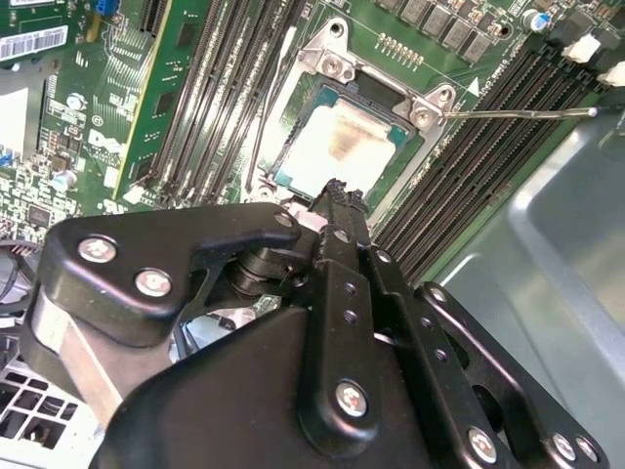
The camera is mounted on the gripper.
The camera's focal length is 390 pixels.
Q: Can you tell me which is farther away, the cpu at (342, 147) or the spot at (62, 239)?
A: The cpu at (342, 147)
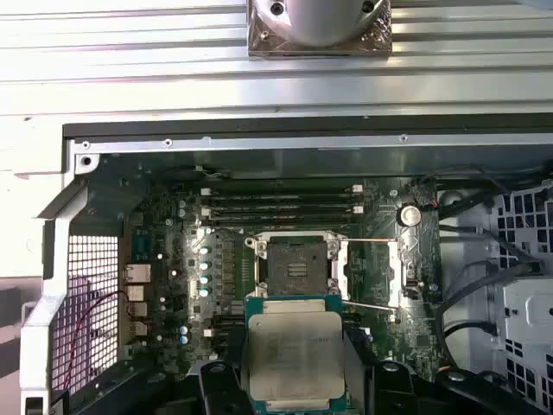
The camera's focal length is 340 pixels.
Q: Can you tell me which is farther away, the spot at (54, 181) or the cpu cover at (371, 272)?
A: The cpu cover at (371, 272)
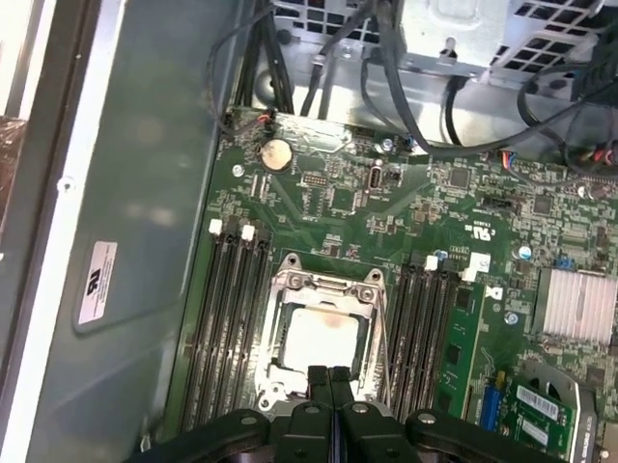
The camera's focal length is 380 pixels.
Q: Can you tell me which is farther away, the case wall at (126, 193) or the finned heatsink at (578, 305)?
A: The finned heatsink
